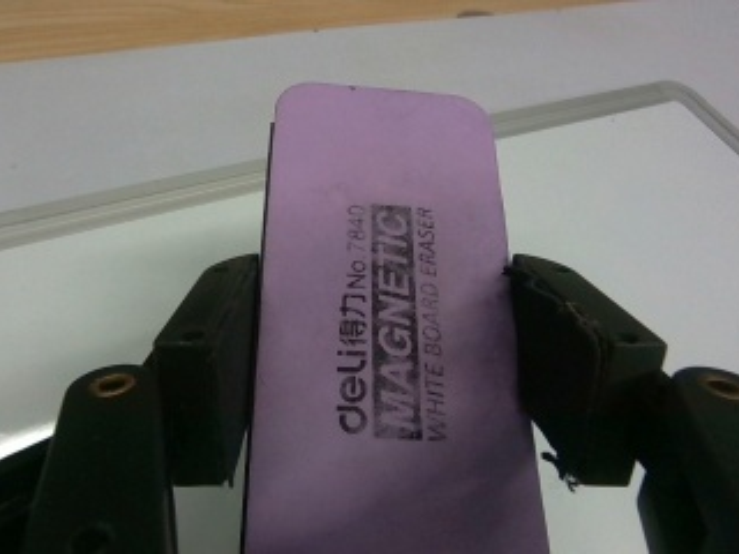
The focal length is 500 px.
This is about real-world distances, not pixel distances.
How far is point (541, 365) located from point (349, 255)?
1.45 inches

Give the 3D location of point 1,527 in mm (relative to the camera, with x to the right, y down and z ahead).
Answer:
(-45, 31, 58)

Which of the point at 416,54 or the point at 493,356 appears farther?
the point at 416,54

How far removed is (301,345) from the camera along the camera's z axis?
8.2 centimetres

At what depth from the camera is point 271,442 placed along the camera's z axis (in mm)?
75

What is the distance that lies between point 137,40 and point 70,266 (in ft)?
0.597

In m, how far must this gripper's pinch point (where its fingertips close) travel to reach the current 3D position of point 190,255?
0.112

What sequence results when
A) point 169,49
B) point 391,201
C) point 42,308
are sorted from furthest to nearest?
point 169,49, point 42,308, point 391,201

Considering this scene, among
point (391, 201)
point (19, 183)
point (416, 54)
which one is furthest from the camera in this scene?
point (416, 54)

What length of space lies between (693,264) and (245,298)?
249 millimetres

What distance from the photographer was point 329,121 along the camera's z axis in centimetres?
10.2

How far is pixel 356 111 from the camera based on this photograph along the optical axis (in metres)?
0.104

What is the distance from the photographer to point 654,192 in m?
0.278

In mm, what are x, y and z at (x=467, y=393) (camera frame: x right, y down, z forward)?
(16, 19, 84)

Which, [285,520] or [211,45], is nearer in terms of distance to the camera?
[285,520]

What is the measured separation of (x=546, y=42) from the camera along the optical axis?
35.9cm

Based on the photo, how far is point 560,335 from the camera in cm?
7.8

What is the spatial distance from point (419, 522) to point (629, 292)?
198 millimetres

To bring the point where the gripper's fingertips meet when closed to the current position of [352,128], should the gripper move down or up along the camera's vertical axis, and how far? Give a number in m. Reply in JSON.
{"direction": "up", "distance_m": 0.038}

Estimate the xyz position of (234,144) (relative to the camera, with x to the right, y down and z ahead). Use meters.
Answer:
(-0.068, -0.066, 0.247)

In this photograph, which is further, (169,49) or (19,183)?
(169,49)

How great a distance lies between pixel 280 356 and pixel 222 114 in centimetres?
21.0

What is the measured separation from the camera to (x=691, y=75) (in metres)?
0.373

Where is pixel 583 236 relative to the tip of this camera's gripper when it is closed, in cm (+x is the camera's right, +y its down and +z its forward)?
(10.0, -2.7, 13.5)

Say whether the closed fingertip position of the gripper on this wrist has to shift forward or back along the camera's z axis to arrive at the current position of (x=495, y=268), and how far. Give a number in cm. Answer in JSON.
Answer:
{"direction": "back", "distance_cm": 1.9}

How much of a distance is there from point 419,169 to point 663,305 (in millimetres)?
186

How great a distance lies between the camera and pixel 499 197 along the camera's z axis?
0.334 feet
